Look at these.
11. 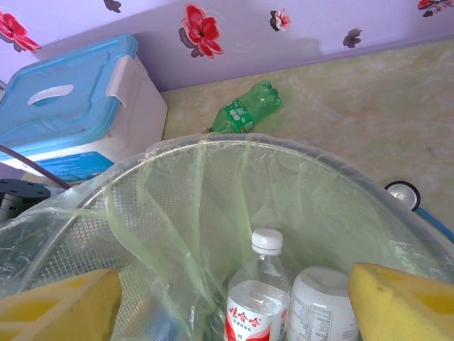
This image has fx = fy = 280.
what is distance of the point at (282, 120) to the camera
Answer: ~20.6 inches.
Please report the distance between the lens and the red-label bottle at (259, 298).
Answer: ~10.7 inches.
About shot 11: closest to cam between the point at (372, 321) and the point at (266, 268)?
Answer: The point at (372, 321).
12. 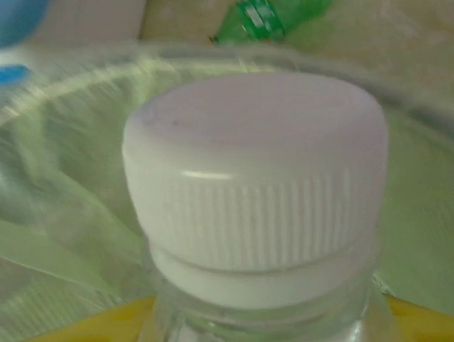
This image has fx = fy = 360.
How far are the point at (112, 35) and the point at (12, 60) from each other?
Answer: ~4.6 inches.
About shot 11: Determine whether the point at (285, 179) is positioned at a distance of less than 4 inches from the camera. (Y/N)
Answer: N.
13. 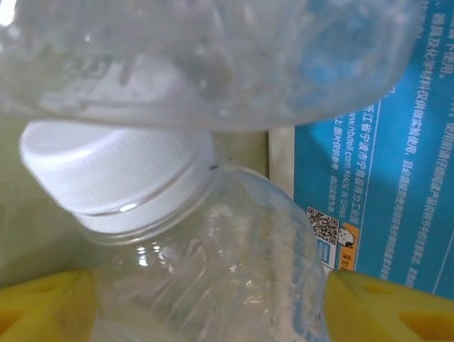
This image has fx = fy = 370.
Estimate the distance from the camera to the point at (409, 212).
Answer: ~4.2 inches.
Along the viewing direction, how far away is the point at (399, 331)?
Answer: ~2.5 inches.
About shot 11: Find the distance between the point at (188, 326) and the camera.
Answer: ~12.6 inches.
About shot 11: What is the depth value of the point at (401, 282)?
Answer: ~2.9 inches.
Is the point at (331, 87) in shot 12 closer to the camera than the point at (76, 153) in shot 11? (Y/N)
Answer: Y.
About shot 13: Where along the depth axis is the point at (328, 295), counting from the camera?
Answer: ~3.7 inches.
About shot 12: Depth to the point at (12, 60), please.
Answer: ~15.4 inches.
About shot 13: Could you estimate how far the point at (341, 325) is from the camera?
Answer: ~3.4 inches.
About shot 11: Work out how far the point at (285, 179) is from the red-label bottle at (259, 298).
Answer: ~5.8 inches.
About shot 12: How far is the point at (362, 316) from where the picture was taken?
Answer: ~3.0 inches.
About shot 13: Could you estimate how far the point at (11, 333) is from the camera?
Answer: ~2.4 inches.
